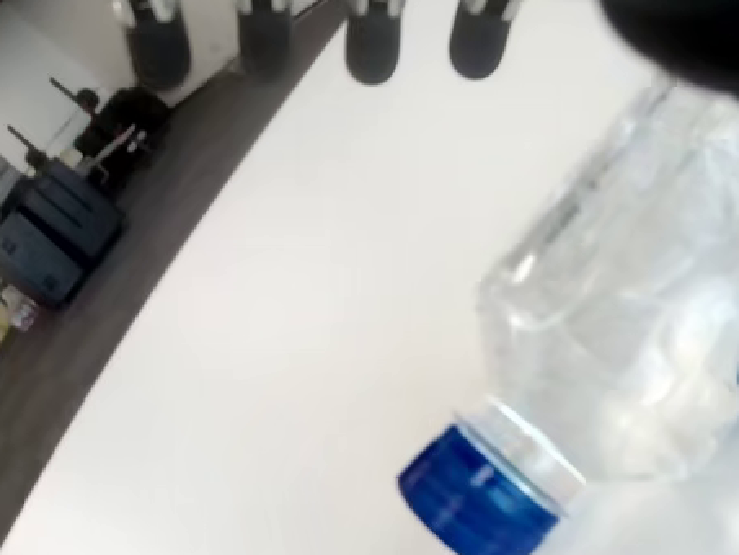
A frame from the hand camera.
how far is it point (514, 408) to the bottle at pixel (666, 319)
34 mm
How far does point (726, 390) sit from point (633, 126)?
54 mm
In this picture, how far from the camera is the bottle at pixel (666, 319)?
113 mm
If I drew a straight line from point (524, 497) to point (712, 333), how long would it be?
46 mm
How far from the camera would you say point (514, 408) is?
127 mm
